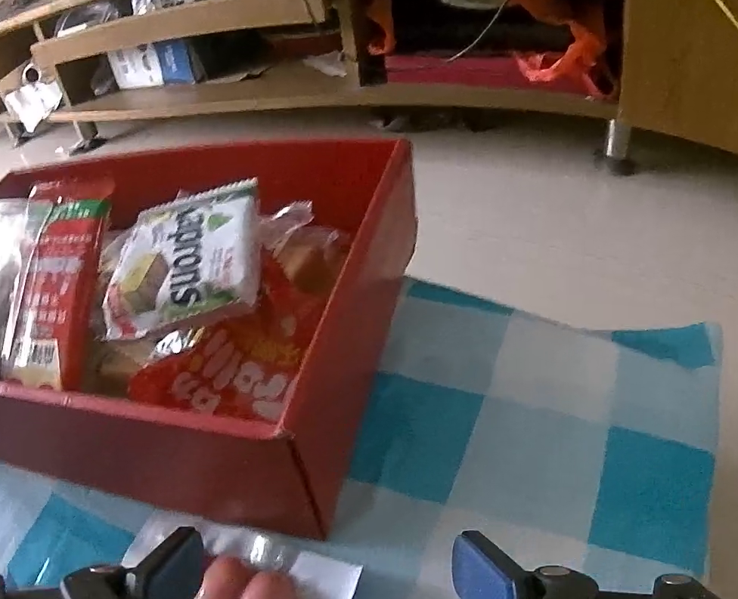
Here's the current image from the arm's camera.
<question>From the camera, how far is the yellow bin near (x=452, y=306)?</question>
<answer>Not in frame.</answer>
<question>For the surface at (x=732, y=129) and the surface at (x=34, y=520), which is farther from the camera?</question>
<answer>The surface at (x=732, y=129).</answer>
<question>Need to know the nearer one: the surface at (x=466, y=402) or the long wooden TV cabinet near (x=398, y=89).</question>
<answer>The surface at (x=466, y=402).</answer>
